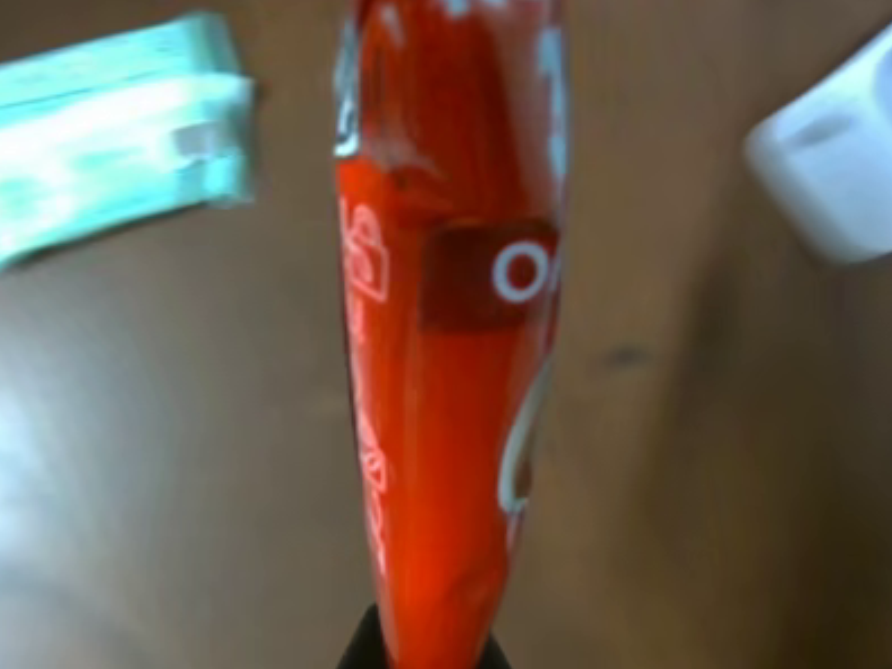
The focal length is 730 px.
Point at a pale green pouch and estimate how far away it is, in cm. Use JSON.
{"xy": [88, 136], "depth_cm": 30.1}
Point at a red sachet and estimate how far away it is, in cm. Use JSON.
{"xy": [424, 379], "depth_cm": 6.1}
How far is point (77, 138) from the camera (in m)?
0.30
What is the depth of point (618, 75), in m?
0.36
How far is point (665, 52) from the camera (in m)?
0.37
